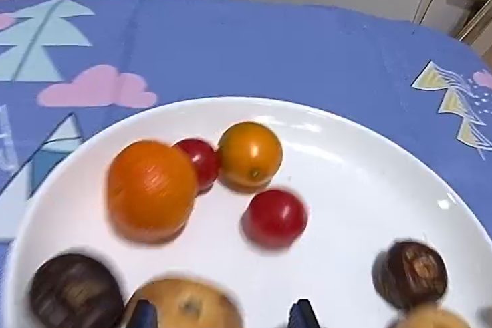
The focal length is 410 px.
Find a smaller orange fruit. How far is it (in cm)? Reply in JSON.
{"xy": [250, 155], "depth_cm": 22.2}
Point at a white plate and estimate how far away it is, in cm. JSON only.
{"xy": [362, 172], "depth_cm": 25.7}
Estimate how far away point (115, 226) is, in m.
0.208
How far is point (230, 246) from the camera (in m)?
0.218
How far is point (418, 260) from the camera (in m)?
0.199
